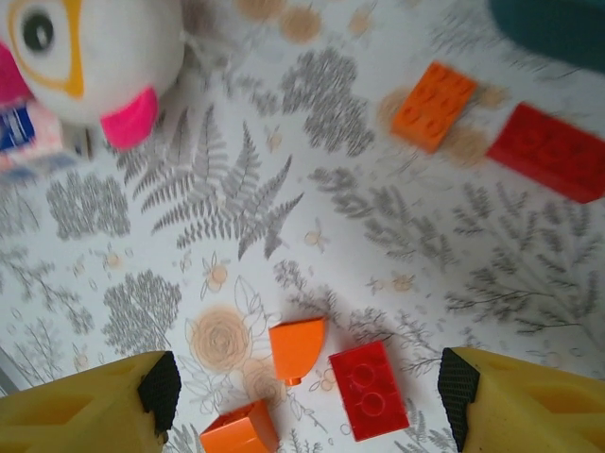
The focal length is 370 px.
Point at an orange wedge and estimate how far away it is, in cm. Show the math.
Pixel: (298, 349)
Opposite edges: (296, 321), (305, 376)
Span in pixels = √((305 - 296)² + (376 - 321)²) = 56 px
Actual span ≈ 3.0 cm
Distance = focal length × actual span / span in pixels = 370 × 3.0 / 56 = 19.8 cm
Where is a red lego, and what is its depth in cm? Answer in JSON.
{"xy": [553, 165], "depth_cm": 20.9}
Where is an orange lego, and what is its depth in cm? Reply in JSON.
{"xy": [241, 429], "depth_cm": 20.3}
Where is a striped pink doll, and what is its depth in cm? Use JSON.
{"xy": [85, 57], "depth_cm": 20.5}
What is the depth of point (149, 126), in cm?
22.6
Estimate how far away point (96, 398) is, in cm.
6.7
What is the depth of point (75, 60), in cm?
20.6
